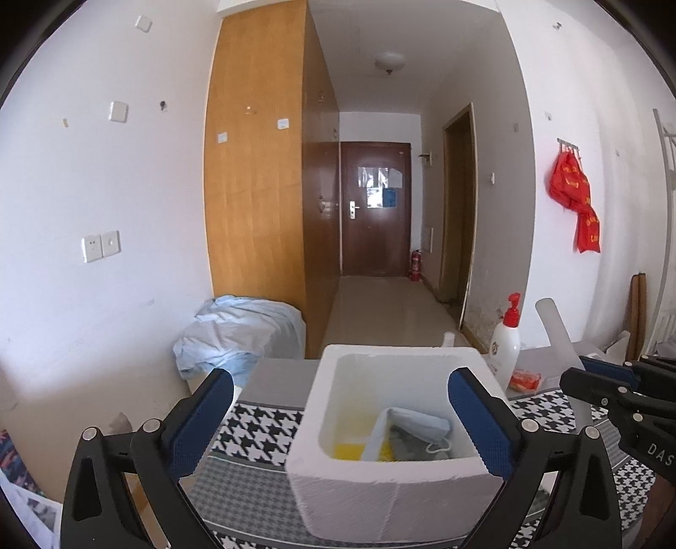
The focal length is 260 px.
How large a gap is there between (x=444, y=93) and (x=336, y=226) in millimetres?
2145

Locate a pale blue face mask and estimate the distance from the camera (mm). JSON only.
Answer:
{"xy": [416, 422], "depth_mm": 267}

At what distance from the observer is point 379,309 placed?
2.717 meters

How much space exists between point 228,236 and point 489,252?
68.60 inches

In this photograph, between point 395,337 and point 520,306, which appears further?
point 395,337

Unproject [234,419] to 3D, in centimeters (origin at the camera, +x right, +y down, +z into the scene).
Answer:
(-17.3, 20.6, 36.6)

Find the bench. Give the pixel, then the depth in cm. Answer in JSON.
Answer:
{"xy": [262, 426], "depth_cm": 35.7}

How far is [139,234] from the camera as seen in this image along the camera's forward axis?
2.659ft

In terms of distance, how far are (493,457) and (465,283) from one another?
2.440 meters

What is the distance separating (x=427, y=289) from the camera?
334.4 centimetres

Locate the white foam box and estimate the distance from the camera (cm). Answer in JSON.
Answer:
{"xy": [392, 486], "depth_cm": 12.8}

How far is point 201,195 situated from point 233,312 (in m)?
0.693

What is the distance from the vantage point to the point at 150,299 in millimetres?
905

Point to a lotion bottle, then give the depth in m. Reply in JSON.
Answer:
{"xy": [505, 346], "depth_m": 0.341}

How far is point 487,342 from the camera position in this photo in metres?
1.668

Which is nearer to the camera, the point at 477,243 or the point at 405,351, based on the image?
the point at 405,351

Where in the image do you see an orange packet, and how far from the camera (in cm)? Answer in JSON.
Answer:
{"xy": [524, 380], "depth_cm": 38.7}

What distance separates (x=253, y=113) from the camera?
1.104 metres

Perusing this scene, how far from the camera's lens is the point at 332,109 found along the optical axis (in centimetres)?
232.9

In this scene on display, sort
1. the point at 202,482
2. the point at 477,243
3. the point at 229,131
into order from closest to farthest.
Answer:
the point at 202,482 < the point at 229,131 < the point at 477,243

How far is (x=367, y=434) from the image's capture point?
1.005 ft

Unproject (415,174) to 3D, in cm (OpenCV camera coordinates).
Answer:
(110.5, -174.2, 339.2)
